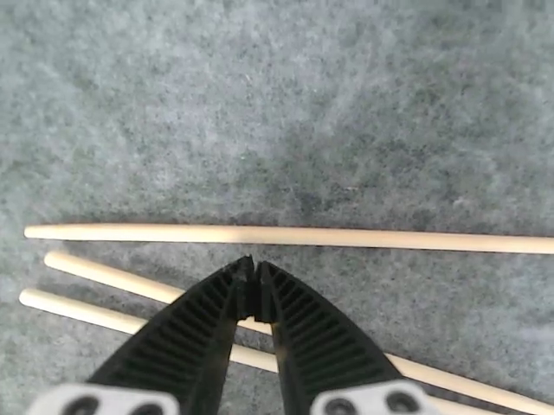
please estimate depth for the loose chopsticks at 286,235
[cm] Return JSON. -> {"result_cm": 12.6}
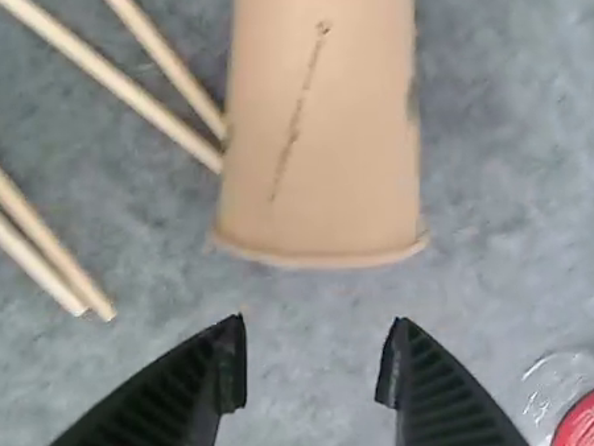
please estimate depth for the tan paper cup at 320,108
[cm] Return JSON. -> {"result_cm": 16.9}
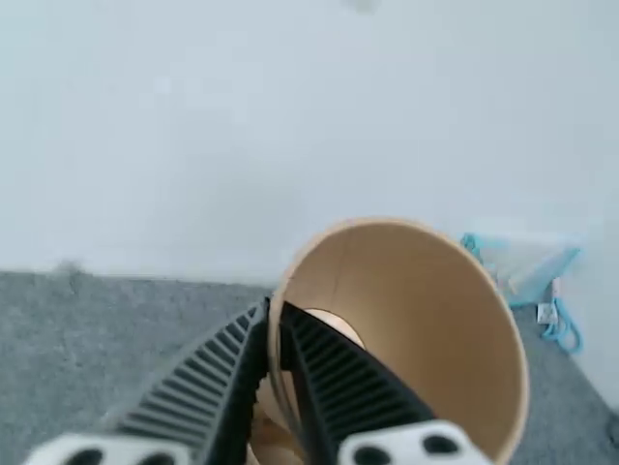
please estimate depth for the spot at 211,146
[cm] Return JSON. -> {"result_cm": 41.3}
